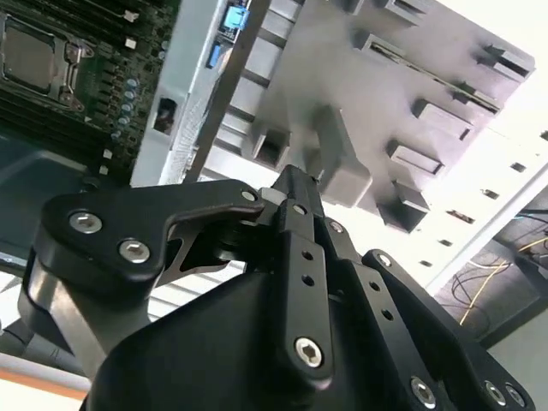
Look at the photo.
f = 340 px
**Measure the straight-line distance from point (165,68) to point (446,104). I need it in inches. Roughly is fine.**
11 in.

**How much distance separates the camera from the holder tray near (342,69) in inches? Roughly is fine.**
12 in.

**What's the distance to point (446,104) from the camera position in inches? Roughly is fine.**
13 in.

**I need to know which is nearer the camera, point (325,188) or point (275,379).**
Point (275,379).

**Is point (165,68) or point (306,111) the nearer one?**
Point (165,68).

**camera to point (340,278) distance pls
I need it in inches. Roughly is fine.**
4 in.

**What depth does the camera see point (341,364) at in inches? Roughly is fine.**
3 in.

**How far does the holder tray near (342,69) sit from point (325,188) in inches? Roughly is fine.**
6 in.

